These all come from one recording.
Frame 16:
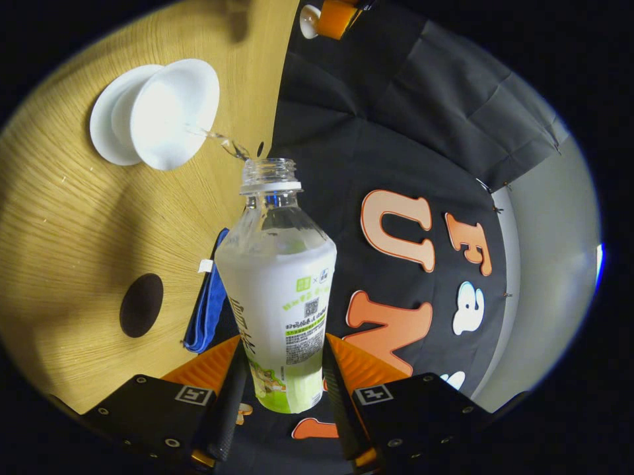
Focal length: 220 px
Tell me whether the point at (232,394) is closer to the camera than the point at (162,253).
yes
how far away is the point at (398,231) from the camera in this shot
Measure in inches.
~26.4 in
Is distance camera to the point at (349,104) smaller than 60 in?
yes
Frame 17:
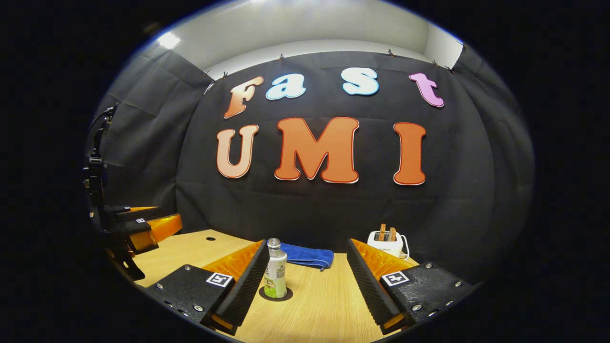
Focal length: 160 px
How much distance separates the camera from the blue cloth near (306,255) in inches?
~21.4 in
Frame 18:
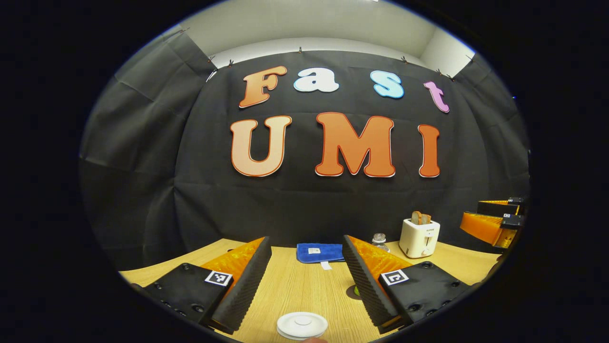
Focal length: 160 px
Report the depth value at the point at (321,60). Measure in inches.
~27.2 in
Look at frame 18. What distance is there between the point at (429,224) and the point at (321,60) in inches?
~43.7 in
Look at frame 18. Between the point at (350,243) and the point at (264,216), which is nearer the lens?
the point at (350,243)
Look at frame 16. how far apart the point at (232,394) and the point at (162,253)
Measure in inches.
~9.8 in
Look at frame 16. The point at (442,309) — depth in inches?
~24.1 in
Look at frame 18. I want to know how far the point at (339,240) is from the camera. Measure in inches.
~24.9 in
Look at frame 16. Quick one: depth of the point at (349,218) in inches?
~25.4 in
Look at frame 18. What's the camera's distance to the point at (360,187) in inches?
~24.6 in
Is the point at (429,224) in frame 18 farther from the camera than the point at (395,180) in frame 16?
no
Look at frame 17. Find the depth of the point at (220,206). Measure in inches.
~28.7 in
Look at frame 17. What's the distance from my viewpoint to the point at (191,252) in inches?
~16.7 in
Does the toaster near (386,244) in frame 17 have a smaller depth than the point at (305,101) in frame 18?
yes
